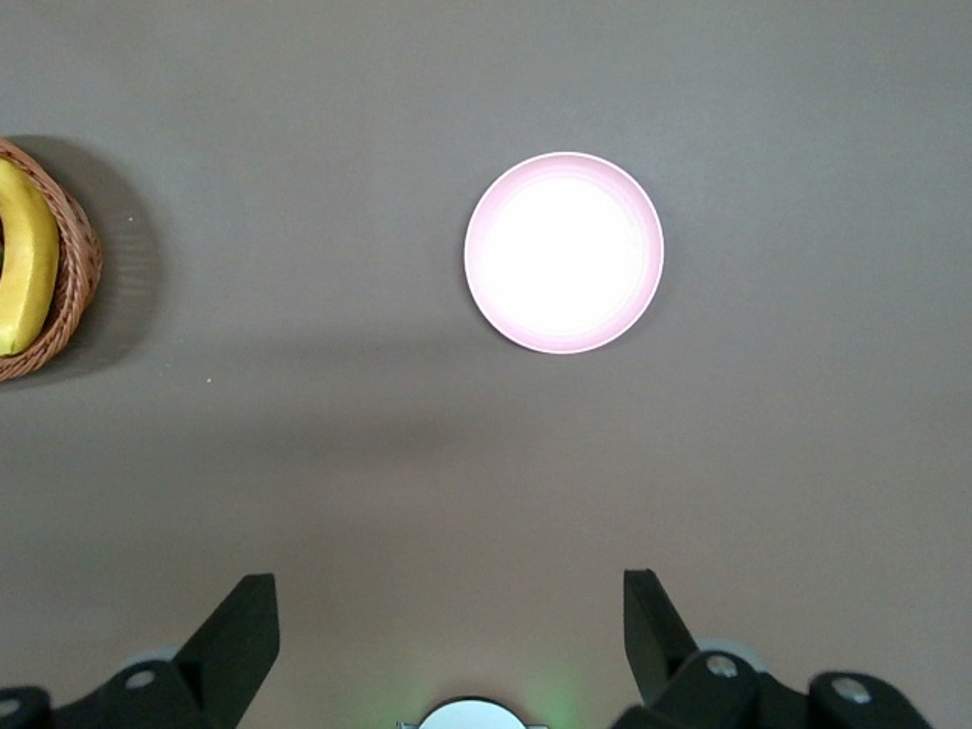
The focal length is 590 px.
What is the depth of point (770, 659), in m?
0.68
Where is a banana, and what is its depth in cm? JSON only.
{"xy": [28, 274], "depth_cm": 54.7}
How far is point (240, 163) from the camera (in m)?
0.59
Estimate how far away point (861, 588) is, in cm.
66.1
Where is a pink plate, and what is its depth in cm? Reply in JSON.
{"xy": [565, 246], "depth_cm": 58.9}
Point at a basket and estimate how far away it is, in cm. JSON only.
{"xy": [79, 265], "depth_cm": 54.3}
